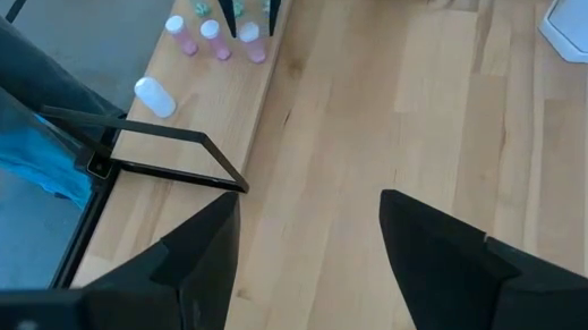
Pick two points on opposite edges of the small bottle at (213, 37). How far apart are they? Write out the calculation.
Real size ≈ 6.1 cm
Endpoints: (206, 20), (222, 59)
Size in pixels = √((222 - 206)² + (59 - 20)²) = 42 px
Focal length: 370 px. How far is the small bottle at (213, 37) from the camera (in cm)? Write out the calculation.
Depth = focal length × real size / size in pixels = 370 × 6.1 / 42 = 53.7 cm
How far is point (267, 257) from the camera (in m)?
0.472
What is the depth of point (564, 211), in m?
0.428
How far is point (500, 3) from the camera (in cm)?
55.1
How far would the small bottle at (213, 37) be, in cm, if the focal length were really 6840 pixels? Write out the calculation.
Depth = focal length × real size / size in pixels = 6840 × 6.1 / 42 = 993.4 cm
